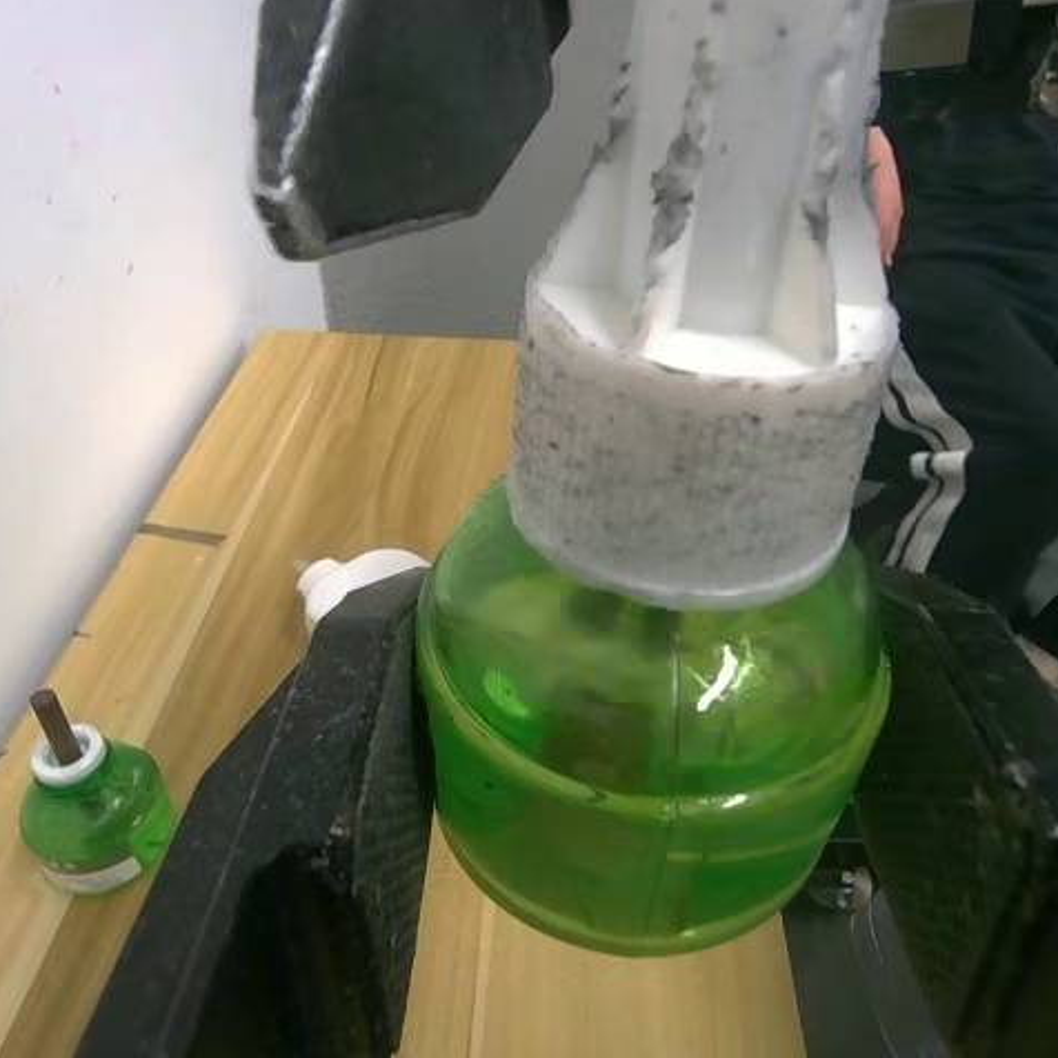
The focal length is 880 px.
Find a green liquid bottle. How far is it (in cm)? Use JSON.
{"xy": [652, 767], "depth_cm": 6.5}
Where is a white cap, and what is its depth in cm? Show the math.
Position in the image: (710, 336)
Edges: (535, 276), (891, 310)
Span in pixels = √((891 − 535)² + (310 − 276)²) = 358 px
True span ≈ 2.3 cm
Distance = focal length × true span / span in pixels = 880 × 2.3 / 358 = 5.7 cm
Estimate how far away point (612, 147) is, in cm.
5.5
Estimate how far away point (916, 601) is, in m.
0.08
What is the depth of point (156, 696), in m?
0.34
